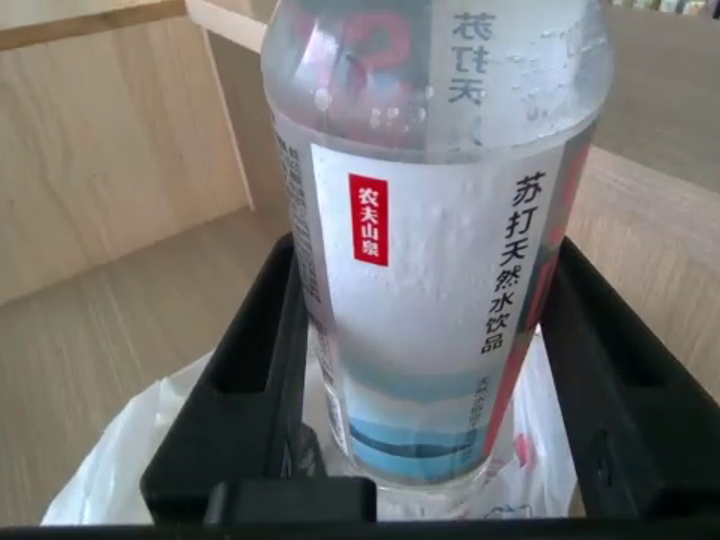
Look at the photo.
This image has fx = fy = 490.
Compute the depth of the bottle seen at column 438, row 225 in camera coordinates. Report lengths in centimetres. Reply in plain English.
In this image, the depth of the bottle seen at column 438, row 225 is roughly 7.3 cm.
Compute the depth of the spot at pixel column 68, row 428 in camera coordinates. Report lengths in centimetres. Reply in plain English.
In this image, the depth of the spot at pixel column 68, row 428 is roughly 42.4 cm.
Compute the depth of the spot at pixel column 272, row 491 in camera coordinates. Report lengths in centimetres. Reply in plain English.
In this image, the depth of the spot at pixel column 272, row 491 is roughly 6.1 cm.
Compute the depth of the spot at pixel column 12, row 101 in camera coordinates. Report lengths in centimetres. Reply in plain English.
In this image, the depth of the spot at pixel column 12, row 101 is roughly 47.8 cm.
